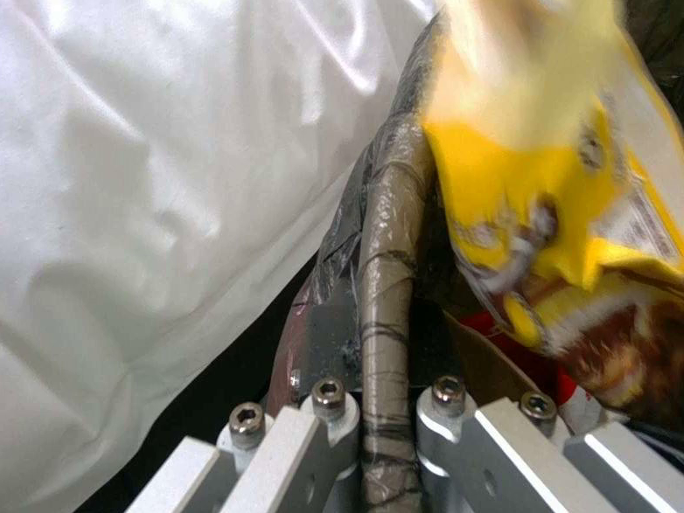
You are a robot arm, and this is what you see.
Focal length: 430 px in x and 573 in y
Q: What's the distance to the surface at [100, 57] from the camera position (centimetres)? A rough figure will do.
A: 21
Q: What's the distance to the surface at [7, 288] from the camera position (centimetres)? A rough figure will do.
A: 19
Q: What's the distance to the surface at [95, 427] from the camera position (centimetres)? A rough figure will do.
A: 24
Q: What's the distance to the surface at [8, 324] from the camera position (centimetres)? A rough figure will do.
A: 19
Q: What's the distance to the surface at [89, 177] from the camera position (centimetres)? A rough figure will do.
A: 21
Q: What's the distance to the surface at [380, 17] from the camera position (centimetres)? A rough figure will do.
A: 35
